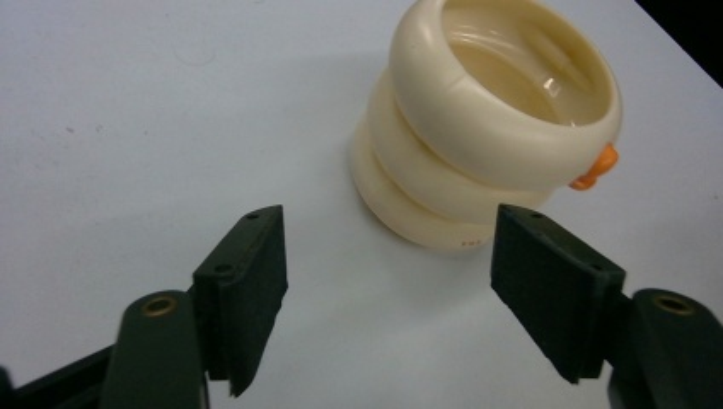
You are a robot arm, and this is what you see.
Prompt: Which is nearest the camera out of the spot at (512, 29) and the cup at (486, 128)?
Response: The cup at (486, 128).

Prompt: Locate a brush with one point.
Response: I can't find the brush in this picture.

